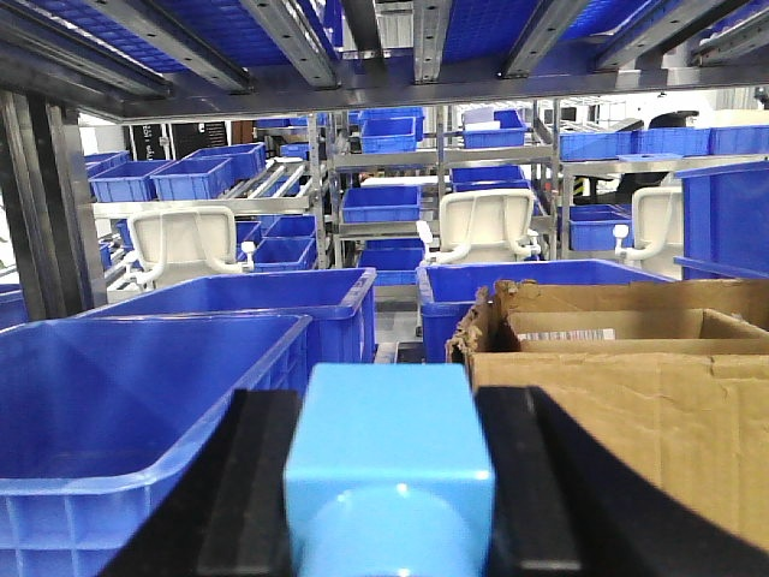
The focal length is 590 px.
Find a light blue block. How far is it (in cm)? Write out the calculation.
Pixel: (388, 474)
Opposite edges: (285, 470), (492, 470)
Apparent size = 492 − 285 = 207 px
Actual size ≈ 3.0 cm
Distance from the camera = focal length × actual size ÷ apparent size = 590 × 3.0 ÷ 207 = 8.6 cm
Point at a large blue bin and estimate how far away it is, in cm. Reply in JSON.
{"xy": [329, 341], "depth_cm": 67.3}
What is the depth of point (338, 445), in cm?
9.1
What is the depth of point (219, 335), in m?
0.665
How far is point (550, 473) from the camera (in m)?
0.092
